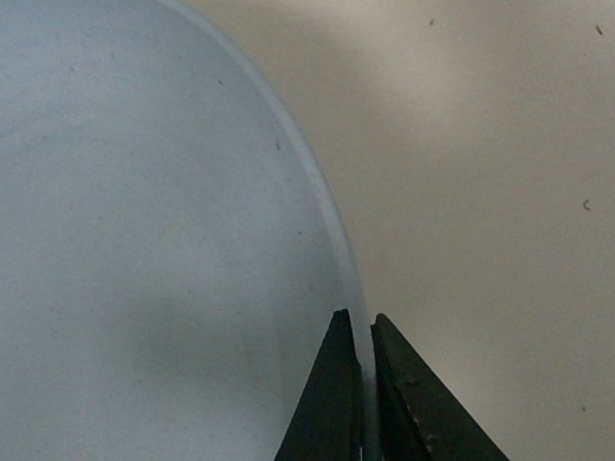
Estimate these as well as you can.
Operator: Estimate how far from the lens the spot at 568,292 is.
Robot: 17.9 centimetres
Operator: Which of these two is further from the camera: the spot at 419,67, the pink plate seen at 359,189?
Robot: I'd need a view that shows the pink plate, and this one doesn't.
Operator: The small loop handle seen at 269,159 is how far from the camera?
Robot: The camera can't see the small loop handle from here.
